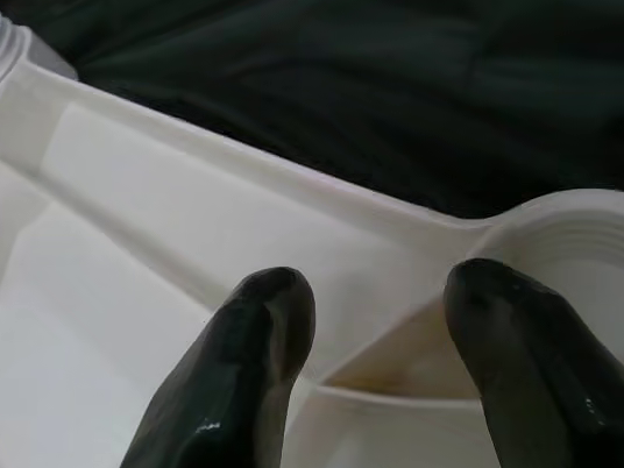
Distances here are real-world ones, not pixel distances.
The straight-line distance between point [472, 337] and point [97, 221] is 18.0 cm.
Relative to the camera, point [541, 200] sits at a depth of 11.1 cm.
The Euclidean distance from point [19, 123] to point [579, 359] measures 28.2 cm.
From the lens, point [19, 123] is about 25.7 cm away.
